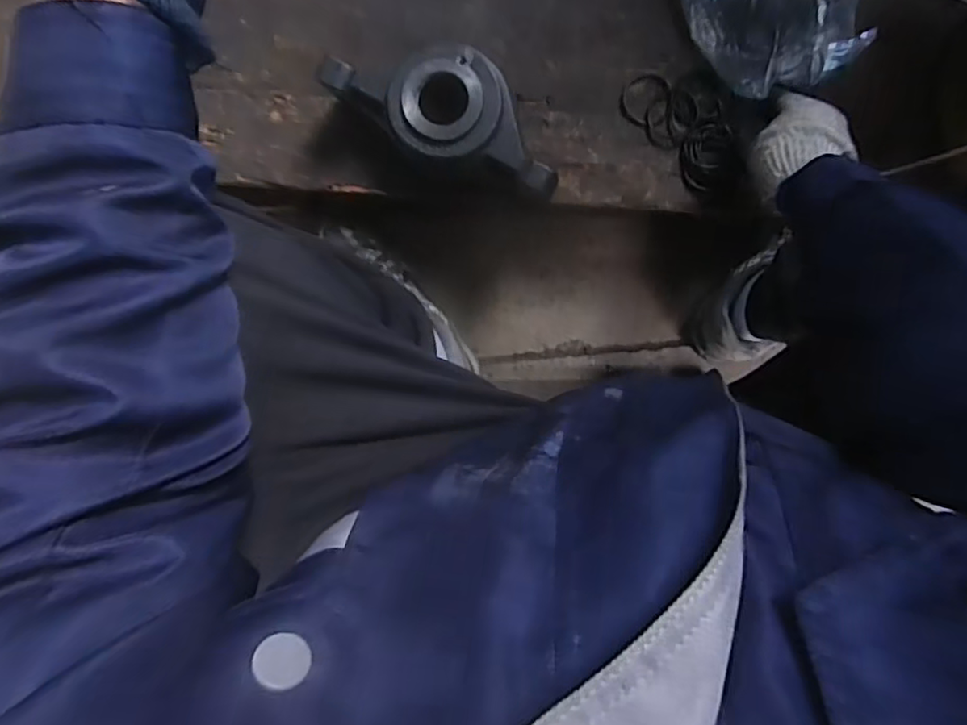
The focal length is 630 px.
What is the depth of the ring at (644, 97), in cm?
64.2
